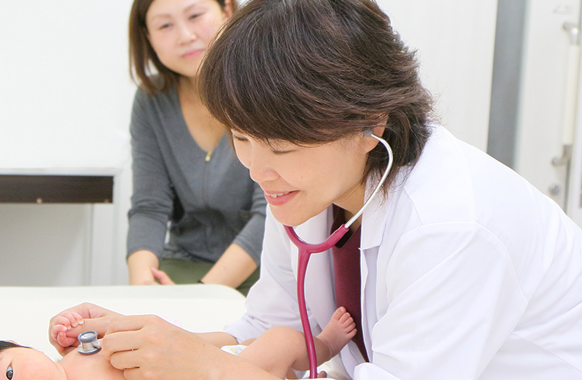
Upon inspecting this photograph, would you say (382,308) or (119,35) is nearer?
(382,308)

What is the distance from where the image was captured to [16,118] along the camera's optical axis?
308 cm

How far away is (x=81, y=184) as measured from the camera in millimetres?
2733

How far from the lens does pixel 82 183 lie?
2733mm

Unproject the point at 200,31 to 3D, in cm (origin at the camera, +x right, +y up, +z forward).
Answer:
(-25, 44, 207)

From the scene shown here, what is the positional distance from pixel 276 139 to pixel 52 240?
257 cm

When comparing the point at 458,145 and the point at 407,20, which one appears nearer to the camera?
the point at 458,145

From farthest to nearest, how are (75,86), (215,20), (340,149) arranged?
(75,86)
(215,20)
(340,149)

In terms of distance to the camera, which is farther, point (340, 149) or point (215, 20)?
point (215, 20)

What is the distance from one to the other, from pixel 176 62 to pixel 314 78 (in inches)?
51.8

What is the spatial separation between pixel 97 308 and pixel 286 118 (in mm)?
533

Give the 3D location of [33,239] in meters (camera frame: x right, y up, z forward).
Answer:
(-1.11, -0.21, 3.21)

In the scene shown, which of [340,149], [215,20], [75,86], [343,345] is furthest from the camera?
[75,86]

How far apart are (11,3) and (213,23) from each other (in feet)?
4.29

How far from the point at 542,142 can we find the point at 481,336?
2597mm

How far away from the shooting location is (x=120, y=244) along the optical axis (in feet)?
10.8

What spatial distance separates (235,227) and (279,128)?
4.66 ft

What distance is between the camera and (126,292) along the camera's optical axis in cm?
181

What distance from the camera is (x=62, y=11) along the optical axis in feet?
10.1

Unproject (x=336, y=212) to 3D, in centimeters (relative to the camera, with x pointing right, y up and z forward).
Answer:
(7, -3, 116)

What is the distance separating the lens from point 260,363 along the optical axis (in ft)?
3.56

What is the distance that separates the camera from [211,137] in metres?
2.23

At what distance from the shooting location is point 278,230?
3.99 ft
